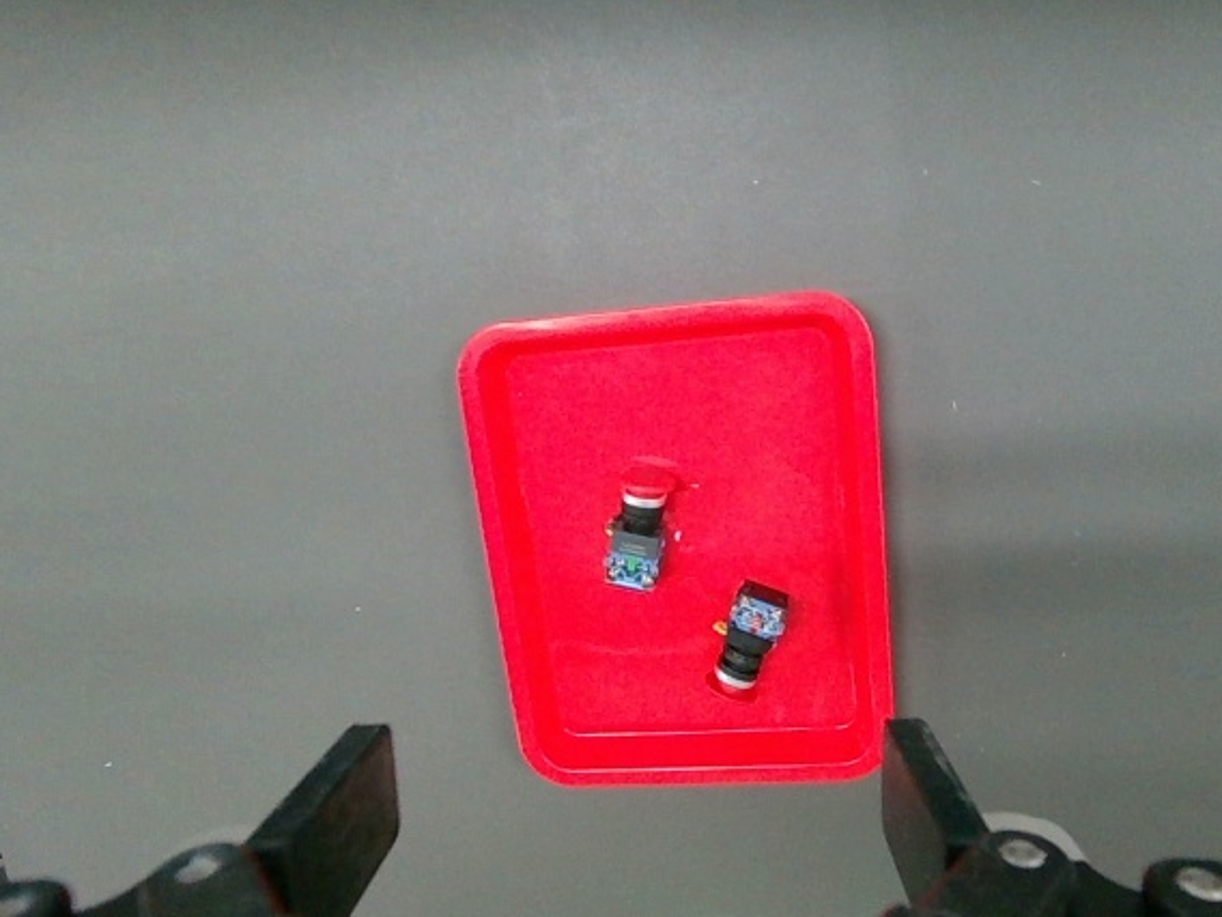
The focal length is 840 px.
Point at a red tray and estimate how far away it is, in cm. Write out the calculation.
Location: (747, 397)
Endpoints: (661, 308), (697, 780)
Span in the image = √((697 − 661)² + (780 − 308)²) = 473 px
Actual span ≈ 33.1 cm
Depth = focal length × actual span / span in the image = 840 × 33.1 / 473 = 58.8 cm
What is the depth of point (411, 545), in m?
0.606
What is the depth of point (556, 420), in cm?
56.7
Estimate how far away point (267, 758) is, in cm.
66.7
